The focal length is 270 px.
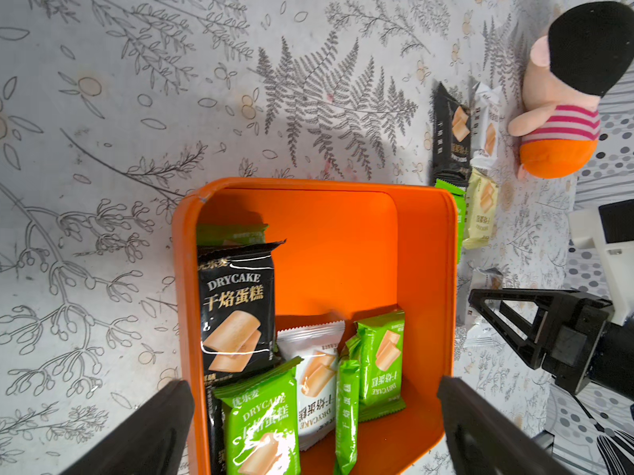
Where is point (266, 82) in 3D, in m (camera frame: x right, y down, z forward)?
(-0.034, -0.096, 0.177)

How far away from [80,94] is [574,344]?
375 mm

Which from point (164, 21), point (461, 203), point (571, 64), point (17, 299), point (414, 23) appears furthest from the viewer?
point (571, 64)

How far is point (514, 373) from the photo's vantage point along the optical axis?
44.6 centimetres

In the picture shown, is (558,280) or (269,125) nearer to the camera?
(269,125)

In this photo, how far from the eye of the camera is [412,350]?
0.25 meters

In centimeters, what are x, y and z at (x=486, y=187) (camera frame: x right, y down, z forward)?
(19.6, -5.5, 31.7)

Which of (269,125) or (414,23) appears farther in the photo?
(414,23)

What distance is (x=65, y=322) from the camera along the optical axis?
128 mm

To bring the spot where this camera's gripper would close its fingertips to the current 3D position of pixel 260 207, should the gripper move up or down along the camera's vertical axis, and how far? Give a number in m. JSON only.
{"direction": "up", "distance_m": 0.069}

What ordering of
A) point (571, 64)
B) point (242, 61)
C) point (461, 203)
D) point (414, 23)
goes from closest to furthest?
point (242, 61) → point (414, 23) → point (461, 203) → point (571, 64)

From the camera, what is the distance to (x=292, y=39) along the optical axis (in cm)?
18.4

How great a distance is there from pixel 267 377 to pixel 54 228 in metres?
0.13

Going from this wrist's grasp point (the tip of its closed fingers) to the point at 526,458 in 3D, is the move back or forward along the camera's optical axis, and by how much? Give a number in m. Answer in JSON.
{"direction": "back", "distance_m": 0.034}

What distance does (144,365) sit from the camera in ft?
0.49

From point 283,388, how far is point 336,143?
0.17 metres

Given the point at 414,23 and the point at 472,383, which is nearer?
the point at 414,23

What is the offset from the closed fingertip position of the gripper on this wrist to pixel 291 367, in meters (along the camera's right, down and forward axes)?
(-0.014, 0.026, 0.073)

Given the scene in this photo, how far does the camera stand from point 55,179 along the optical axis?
122 millimetres

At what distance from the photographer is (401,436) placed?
0.21 metres

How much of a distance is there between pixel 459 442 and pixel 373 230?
166 millimetres

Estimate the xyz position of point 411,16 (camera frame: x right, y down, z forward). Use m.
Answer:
(0.086, -0.189, 0.247)

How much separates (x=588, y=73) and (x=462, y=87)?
0.15m

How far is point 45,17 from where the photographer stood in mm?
117

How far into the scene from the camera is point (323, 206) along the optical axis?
0.675 ft

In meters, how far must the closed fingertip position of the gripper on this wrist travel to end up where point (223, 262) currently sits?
0.07

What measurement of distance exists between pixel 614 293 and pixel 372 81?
26.4 centimetres
